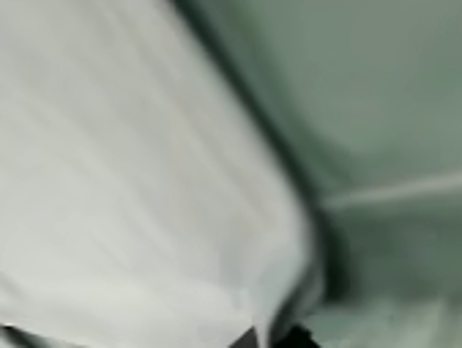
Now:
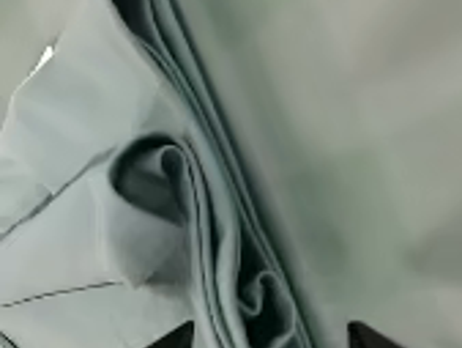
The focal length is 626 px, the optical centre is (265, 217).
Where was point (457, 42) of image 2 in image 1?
out of view
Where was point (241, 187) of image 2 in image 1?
out of view
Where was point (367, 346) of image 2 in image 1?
on the gripper
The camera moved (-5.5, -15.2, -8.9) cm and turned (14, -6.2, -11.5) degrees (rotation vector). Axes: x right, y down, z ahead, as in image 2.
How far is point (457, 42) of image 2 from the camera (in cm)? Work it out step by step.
Match in image 1: out of view, so can't triangulate
Depth by eye ~ 13.9 cm
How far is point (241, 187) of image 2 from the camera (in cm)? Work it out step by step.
Match in image 1: out of view, so can't triangulate
Depth by eye ~ 21.5 cm
